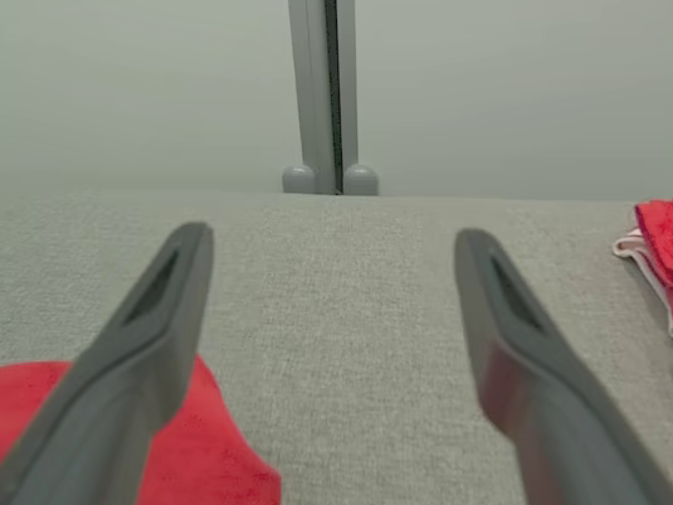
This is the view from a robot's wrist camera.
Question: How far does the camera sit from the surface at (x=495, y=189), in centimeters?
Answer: 69.1 cm

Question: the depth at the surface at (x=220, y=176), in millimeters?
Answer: 731 mm

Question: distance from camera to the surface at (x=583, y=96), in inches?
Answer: 24.4 in

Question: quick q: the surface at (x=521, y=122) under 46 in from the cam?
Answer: Yes

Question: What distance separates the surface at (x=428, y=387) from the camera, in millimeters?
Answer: 253 mm

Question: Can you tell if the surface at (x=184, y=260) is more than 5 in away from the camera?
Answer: No

